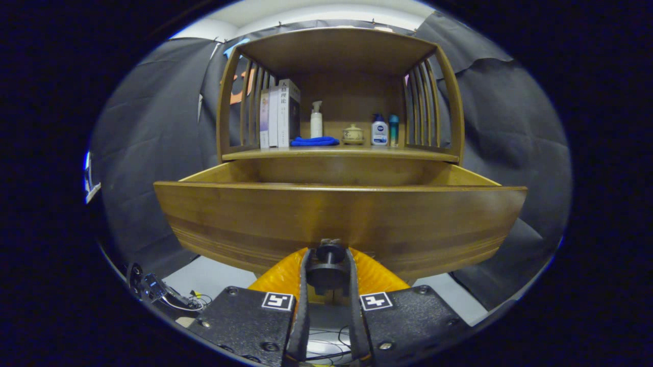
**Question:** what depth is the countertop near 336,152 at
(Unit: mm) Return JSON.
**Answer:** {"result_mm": 290}

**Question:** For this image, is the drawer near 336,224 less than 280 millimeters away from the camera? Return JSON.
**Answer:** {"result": true}

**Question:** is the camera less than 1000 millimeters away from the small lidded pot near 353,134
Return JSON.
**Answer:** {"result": true}

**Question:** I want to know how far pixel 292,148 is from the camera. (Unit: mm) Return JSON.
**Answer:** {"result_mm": 406}

